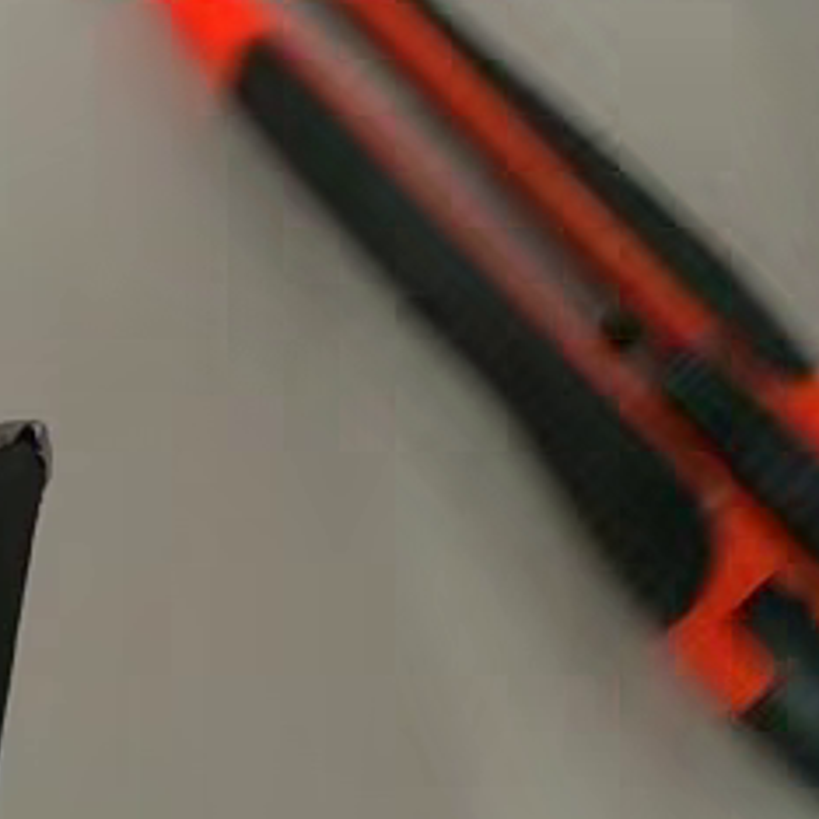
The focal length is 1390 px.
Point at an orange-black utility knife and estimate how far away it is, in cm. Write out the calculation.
Pixel: (750, 502)
Edges: (456, 351), (653, 193)
Size in pixels = sqrt((653 - 456)^2 + (351 - 193)^2) = 253 px
Physical size: about 3.2 cm
Distance = focal length * physical size / size in pixels = 1390 * 3.2 / 253 = 17.6 cm
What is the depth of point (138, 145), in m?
0.18
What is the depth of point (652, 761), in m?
0.16
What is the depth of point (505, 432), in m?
0.17
